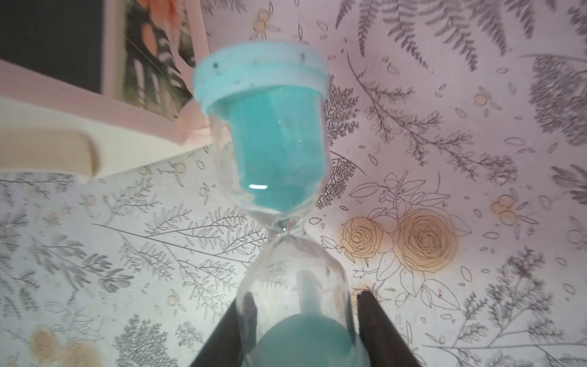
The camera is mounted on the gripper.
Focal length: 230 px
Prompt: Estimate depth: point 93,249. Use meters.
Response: 0.204

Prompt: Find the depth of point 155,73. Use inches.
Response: 5.4

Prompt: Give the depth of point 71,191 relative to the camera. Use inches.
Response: 8.3

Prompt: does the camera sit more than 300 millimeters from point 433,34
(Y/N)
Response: N

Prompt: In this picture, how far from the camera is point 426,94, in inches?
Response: 6.0

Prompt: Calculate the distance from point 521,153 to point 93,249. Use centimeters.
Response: 32.9

